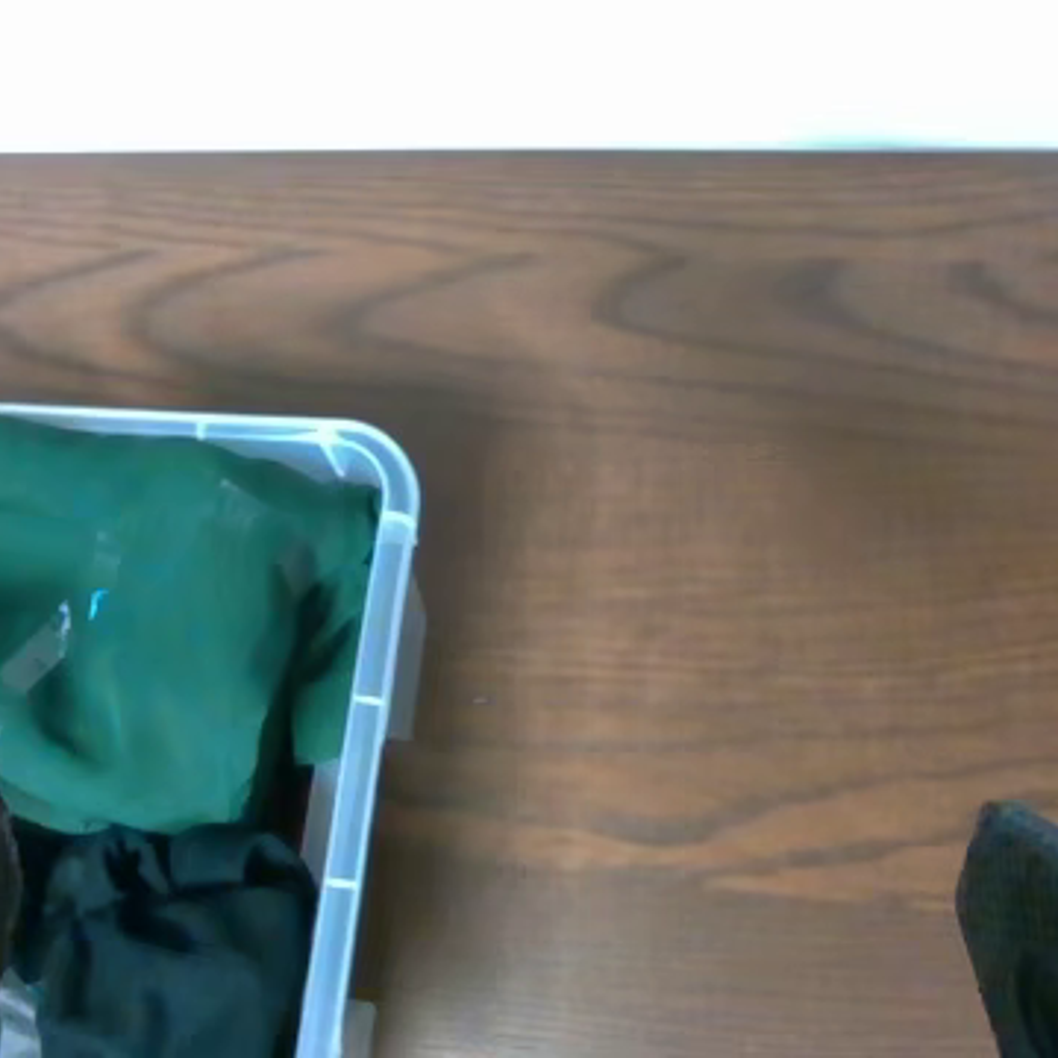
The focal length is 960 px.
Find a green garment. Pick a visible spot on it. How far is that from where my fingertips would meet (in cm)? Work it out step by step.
Where the fingertips would meet: pixel (486, 874), depth ≈ 9.5 cm
Green garment: pixel (95, 615), depth ≈ 29.6 cm
Ahead = object depth - fingertip depth = 29.6 - 9.5 = 20.1 cm
Right of the fingertips ≈ -12.2 cm
Down from the fingertips ≈ -0.6 cm
Total distance = sqrt(ahead^2 + right^2 + down^2) = sqrt(20.1^2 + (-12.2)^2 + (-0.6)^2) = 23.5 cm
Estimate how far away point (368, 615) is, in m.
0.29
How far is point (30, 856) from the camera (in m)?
0.29
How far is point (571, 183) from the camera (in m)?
0.49
